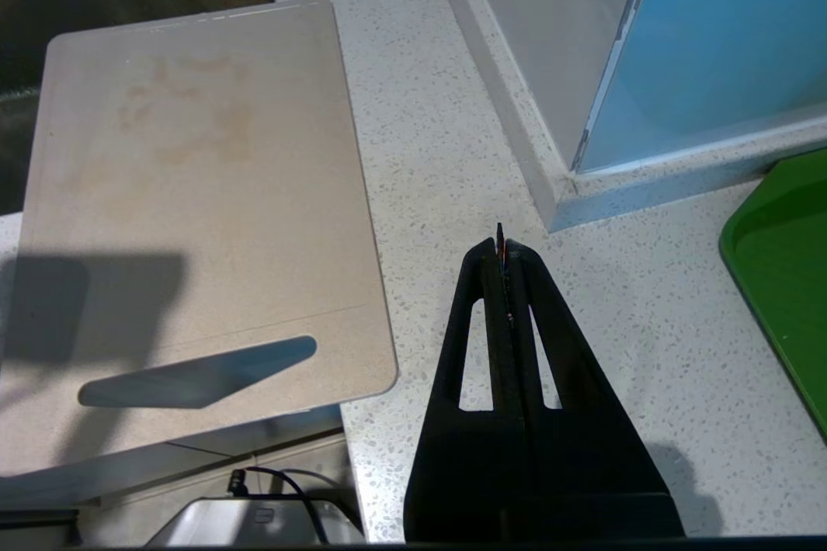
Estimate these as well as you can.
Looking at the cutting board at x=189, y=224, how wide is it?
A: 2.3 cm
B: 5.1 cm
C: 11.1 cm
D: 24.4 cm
D
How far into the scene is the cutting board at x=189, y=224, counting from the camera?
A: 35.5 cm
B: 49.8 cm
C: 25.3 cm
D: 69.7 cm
A
